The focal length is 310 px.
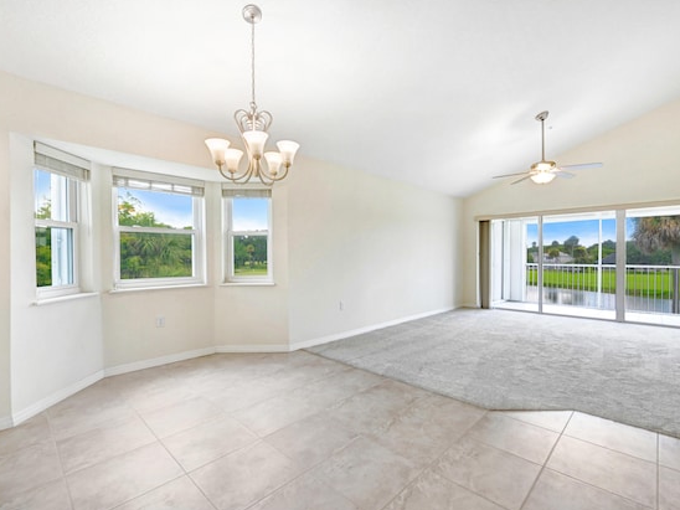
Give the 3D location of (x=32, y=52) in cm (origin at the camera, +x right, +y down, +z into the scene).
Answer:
(-214, -141, 222)

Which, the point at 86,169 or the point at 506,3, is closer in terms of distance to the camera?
the point at 506,3

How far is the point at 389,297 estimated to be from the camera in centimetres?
533

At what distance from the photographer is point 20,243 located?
243 cm

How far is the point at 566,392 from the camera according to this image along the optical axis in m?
2.73

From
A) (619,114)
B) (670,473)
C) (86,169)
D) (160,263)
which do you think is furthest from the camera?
(619,114)

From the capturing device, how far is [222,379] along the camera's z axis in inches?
123

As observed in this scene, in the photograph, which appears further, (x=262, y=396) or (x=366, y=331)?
(x=366, y=331)

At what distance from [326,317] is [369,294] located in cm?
91

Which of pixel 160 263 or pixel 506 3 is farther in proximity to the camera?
pixel 160 263

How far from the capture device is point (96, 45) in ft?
7.33

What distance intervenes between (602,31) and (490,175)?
3068 mm

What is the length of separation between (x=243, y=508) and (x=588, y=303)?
293 inches

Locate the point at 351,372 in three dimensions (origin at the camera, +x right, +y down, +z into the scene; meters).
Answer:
(0.12, 1.23, 3.27)

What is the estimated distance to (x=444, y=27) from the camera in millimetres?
2568

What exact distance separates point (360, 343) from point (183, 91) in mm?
3481

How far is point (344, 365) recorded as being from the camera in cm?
348

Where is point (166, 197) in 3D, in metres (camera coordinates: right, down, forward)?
(-2.04, -0.67, 3.74)

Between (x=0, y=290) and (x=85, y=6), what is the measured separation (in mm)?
2019

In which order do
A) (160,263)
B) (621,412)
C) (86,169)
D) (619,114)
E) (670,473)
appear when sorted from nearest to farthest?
(670,473) < (621,412) < (86,169) < (160,263) < (619,114)

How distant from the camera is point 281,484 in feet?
5.56

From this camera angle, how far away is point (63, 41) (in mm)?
2175

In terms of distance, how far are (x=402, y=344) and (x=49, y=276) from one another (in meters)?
3.87
